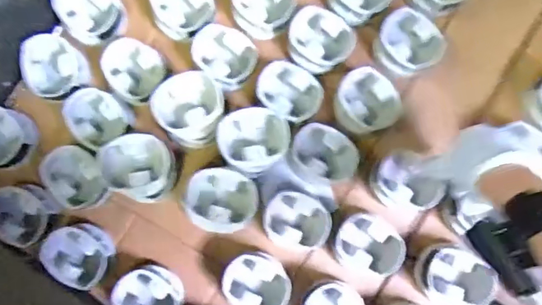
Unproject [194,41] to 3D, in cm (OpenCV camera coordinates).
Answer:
(-9.4, -13.7, 60.6)

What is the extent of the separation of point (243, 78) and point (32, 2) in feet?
1.42

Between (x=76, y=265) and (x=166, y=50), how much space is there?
296 millimetres

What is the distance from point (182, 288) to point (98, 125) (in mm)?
229

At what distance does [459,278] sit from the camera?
24.22 inches

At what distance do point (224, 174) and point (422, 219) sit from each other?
10.45 inches

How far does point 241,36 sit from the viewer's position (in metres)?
0.62

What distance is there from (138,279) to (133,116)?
0.671 ft

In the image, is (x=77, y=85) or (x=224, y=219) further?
(x=77, y=85)

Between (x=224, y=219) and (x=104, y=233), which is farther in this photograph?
(x=104, y=233)

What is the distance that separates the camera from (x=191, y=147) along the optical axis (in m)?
0.62

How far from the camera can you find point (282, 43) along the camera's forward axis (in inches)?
24.83

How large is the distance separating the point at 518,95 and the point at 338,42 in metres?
0.24

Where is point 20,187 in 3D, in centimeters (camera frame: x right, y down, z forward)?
(-30.6, 4.3, 58.8)

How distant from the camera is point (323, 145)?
61.2 cm

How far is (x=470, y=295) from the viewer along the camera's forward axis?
1.989ft

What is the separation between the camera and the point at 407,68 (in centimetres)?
62.0

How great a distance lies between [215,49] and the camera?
61.9 centimetres

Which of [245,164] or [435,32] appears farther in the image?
[435,32]

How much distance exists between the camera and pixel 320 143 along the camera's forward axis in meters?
0.62

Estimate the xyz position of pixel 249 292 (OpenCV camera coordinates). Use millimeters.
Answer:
(-26, 167, 587)
